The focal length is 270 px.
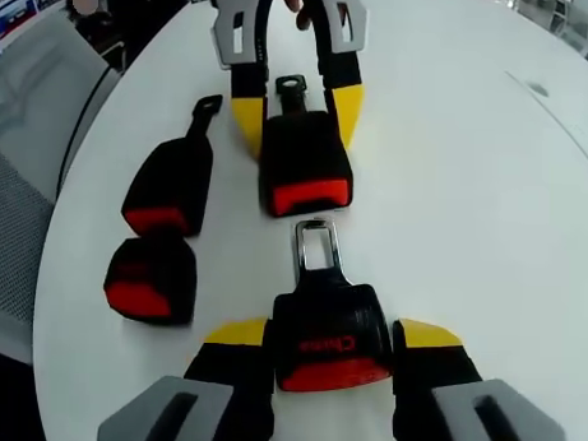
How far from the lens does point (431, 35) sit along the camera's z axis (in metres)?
0.310

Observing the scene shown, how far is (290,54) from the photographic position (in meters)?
0.287

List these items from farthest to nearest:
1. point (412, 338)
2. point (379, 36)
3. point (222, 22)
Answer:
point (379, 36)
point (222, 22)
point (412, 338)

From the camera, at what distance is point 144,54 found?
400mm

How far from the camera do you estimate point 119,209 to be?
0.185 metres

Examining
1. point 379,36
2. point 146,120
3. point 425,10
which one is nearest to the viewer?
point 146,120

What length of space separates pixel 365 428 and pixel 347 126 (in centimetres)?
17.7

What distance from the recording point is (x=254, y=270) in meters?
0.147

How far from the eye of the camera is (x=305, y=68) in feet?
0.858

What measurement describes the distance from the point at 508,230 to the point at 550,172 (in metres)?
0.097

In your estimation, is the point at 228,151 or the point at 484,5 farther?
the point at 484,5

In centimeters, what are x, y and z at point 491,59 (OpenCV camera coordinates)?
(28.9, -24.0, 26.6)

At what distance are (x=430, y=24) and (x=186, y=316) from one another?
54.0 cm

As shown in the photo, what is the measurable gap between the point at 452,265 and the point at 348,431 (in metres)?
0.105

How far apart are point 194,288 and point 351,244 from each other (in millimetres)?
91

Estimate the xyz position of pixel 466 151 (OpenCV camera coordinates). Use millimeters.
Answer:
(134, -54, 175)

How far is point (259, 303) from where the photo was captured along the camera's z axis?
0.136 meters

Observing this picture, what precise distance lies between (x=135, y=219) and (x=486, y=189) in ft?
0.764

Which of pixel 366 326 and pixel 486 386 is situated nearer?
pixel 486 386

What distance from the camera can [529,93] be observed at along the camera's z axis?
21.7 centimetres

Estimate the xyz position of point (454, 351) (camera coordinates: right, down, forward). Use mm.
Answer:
(53, 46, 72)

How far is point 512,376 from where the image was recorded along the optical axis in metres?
0.091

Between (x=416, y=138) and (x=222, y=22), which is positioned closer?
(x=222, y=22)
